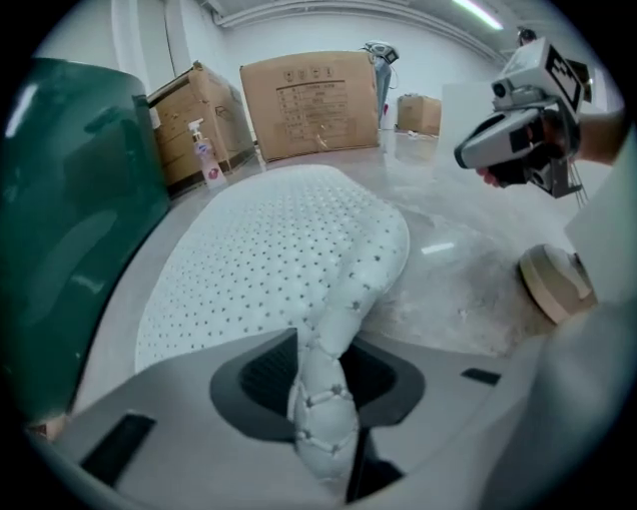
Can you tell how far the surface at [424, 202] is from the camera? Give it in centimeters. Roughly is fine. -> roughly 22 centimeters
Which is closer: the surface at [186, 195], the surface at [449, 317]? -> the surface at [449, 317]
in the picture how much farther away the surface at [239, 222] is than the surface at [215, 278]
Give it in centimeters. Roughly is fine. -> roughly 8 centimeters
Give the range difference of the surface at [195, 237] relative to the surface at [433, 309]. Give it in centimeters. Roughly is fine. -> roughly 12 centimeters
